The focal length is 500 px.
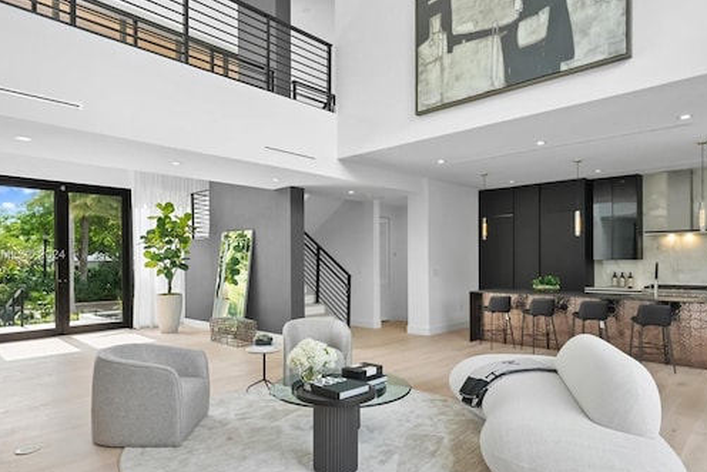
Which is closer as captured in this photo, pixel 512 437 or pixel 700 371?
pixel 512 437

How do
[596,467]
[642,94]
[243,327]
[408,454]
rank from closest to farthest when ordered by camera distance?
[596,467] → [408,454] → [642,94] → [243,327]

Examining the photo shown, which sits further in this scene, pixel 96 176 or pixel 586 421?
pixel 96 176

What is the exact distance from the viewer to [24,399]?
15.9 ft

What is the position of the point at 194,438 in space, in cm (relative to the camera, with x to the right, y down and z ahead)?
(-124, 158, 376)

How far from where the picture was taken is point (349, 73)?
7248 millimetres

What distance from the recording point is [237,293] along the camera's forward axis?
878 cm

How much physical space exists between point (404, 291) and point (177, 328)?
4.90m

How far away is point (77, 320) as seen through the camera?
9023 millimetres

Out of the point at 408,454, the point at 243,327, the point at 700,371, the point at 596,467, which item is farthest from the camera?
the point at 243,327

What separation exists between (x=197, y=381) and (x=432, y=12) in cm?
511

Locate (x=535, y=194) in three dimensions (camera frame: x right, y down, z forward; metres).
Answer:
(3.53, -0.79, 9.78)

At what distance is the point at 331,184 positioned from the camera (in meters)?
7.97

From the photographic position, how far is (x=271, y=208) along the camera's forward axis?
27.8ft

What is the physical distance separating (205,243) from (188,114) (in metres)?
4.78

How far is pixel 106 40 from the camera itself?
4.90 meters

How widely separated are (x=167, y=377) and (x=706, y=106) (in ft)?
18.6

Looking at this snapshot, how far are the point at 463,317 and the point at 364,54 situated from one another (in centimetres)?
546

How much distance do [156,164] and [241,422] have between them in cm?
378

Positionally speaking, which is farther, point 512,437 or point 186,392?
point 186,392

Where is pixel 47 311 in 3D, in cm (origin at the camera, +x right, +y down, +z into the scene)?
(-544, 135, 861)

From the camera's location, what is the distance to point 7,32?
13.9ft

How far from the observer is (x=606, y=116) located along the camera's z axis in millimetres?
5447
